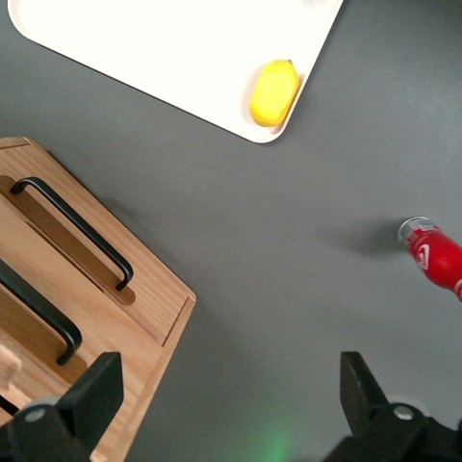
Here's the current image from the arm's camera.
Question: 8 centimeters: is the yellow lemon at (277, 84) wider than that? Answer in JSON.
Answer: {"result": false}

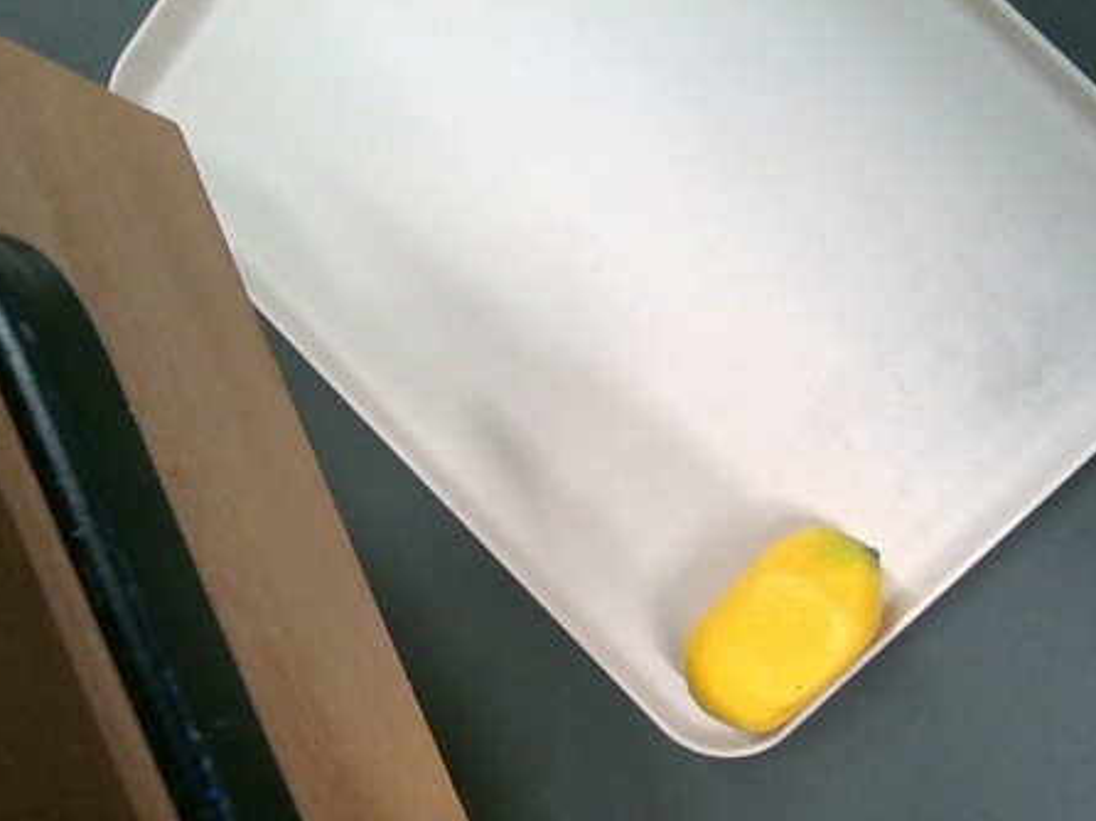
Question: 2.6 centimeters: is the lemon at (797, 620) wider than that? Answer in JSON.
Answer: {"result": true}

